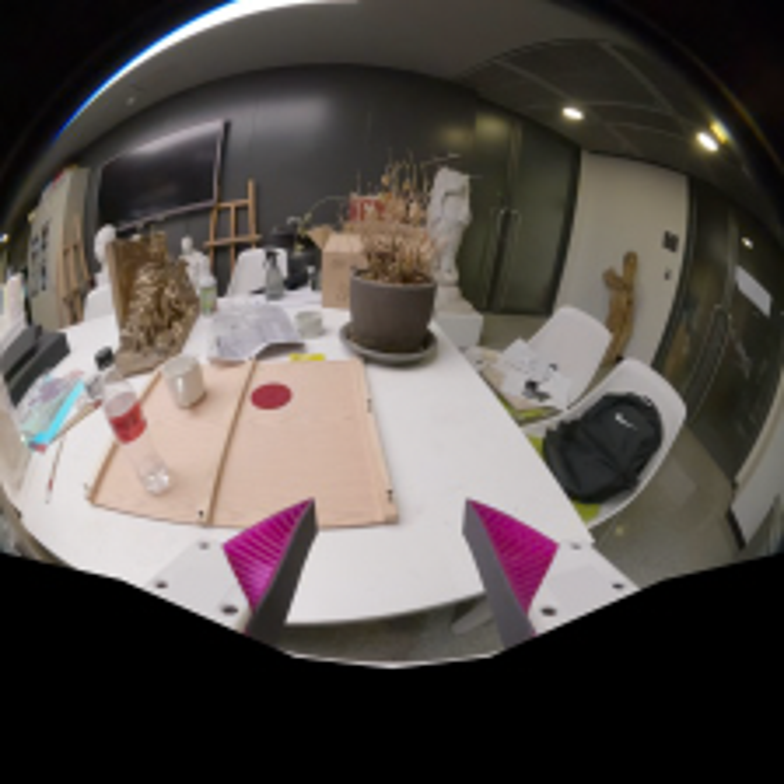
In the robot's view, is the brown plant pot seen at (x=386, y=316) wider than 3 inches?
yes
Which way does the white mug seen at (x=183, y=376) need to move relative to the camera to reach the black backpack seen at (x=596, y=456), farther or closer?
farther
The black backpack seen at (x=596, y=456) stays where it is. Does the brown plant pot seen at (x=386, y=316) need to be moved left or right to reach it?
right
Which 3D move takes the red disc seen at (x=274, y=397) to the black backpack seen at (x=596, y=456), stated as camera left/right, up/down and forward/back distances? Answer in inches. Use signs: + is right and up and forward.
[+35.5, -7.8, +7.9]
Moving the white mug toward the brown plant pot seen at (x=386, y=316): is that a move to the left or to the right in this view?
right
To bring the brown plant pot seen at (x=386, y=316) over to the black backpack seen at (x=596, y=456), does the robot need to move it down or up in the image?
down
